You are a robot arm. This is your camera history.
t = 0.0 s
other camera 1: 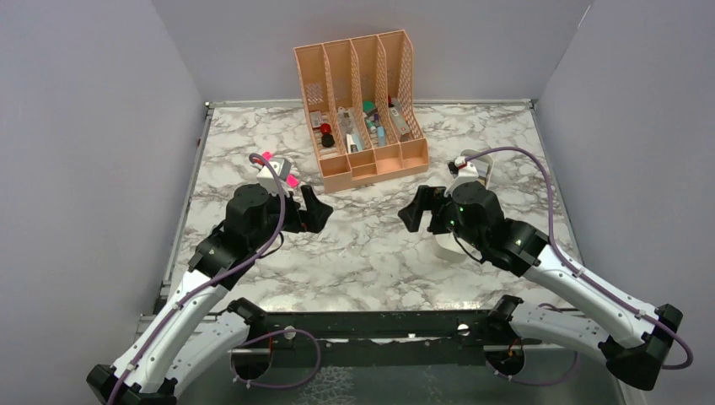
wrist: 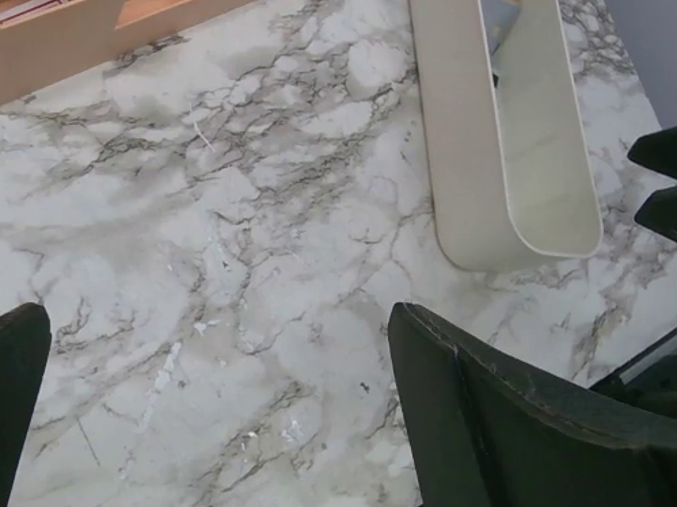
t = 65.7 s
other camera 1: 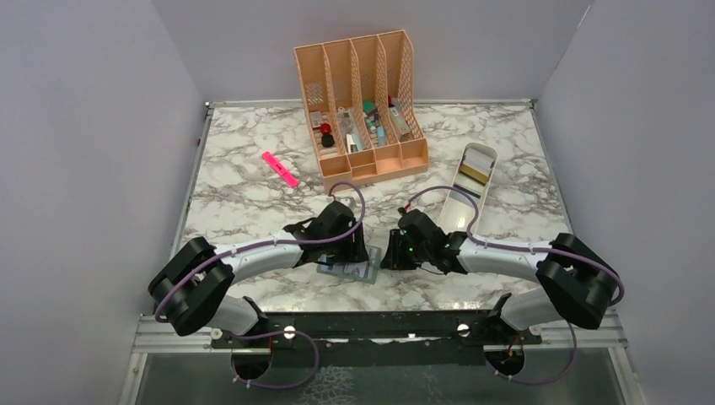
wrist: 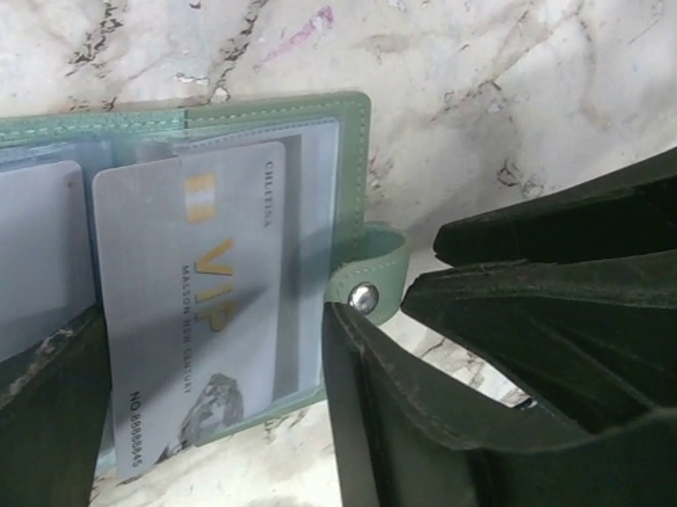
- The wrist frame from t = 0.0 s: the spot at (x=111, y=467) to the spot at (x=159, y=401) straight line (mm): 45
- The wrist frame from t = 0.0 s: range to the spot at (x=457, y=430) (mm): 109
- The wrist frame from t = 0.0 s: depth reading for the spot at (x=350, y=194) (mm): 466
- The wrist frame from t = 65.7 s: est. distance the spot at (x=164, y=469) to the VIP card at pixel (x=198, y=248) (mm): 82
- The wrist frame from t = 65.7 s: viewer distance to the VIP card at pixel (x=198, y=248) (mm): 145
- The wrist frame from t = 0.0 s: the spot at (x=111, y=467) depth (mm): 325
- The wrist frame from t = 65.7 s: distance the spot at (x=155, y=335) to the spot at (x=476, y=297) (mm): 87
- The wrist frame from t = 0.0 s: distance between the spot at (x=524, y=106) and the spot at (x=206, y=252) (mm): 328
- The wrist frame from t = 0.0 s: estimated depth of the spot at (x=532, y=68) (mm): 548
